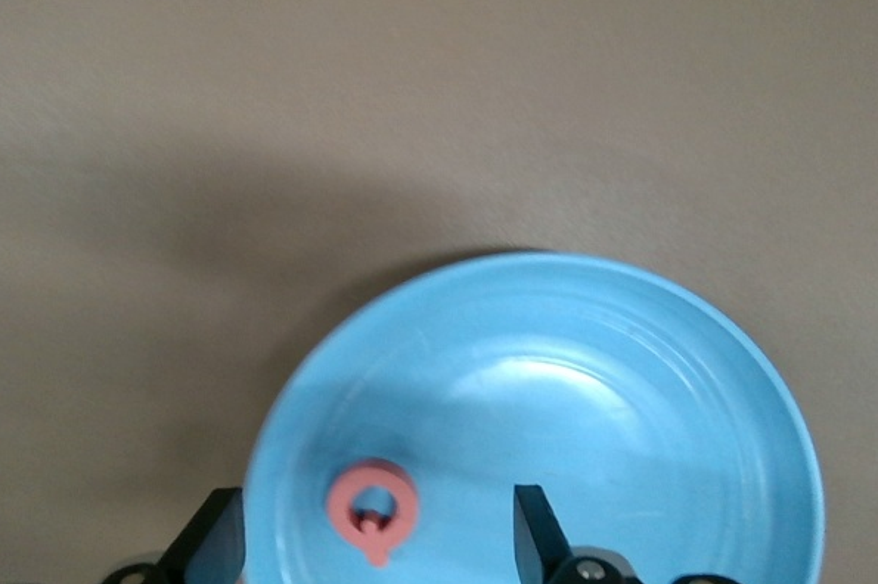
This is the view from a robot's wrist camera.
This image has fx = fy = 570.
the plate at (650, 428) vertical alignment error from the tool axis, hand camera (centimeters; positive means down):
-0.9
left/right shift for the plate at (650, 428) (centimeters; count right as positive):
9.5
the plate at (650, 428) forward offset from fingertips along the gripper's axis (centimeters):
4.0
